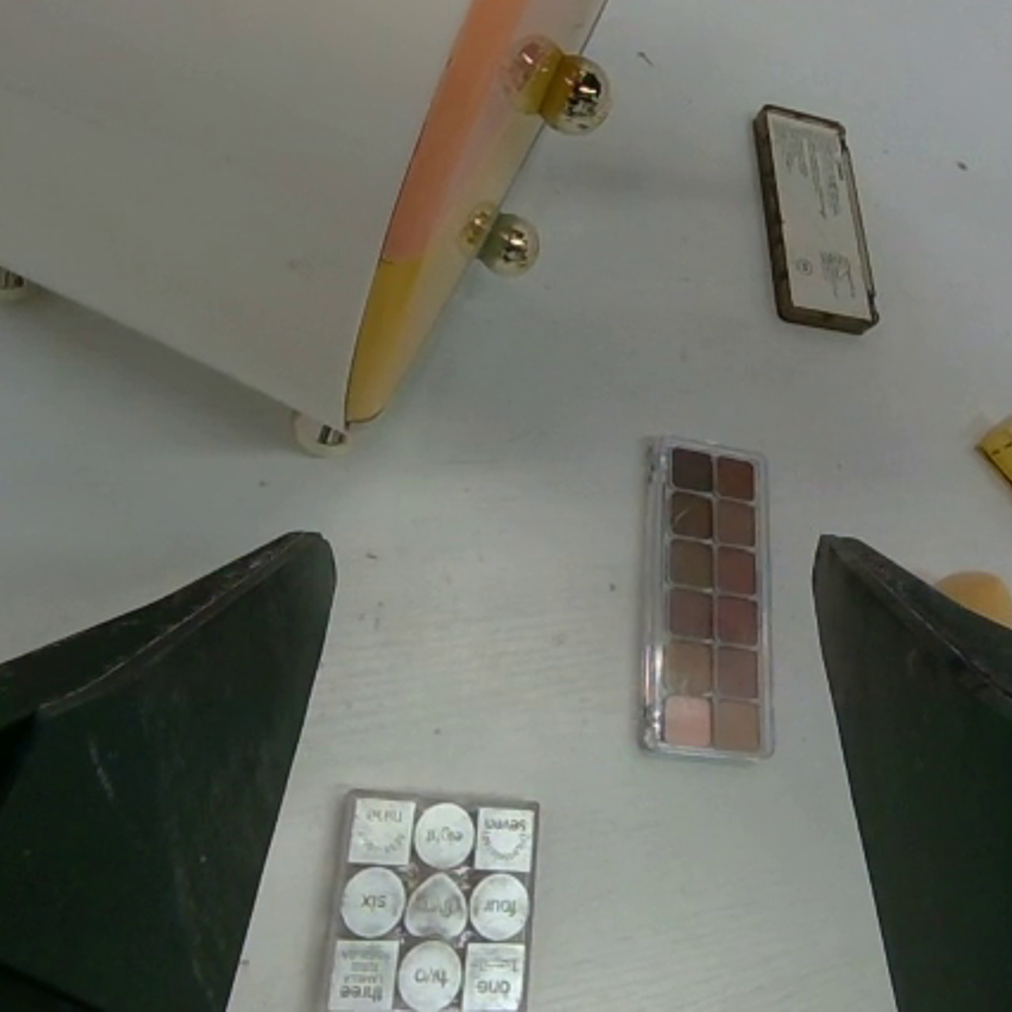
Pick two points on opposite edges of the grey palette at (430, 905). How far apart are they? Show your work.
Real size ~ 6.4 cm
Edges: (333, 899), (530, 912)
Apparent size = sqrt((530 - 333)**2 + (912 - 899)**2) = 197 px
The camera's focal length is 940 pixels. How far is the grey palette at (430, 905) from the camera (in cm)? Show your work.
Depth = focal length * real size / apparent size = 940 * 6.4 / 197 = 30.5 cm
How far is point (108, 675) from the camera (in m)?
0.088
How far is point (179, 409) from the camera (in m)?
0.338
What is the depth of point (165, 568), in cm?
31.6
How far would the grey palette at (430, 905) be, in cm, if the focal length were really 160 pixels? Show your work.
Depth = focal length * real size / apparent size = 160 * 6.4 / 197 = 5.2 cm
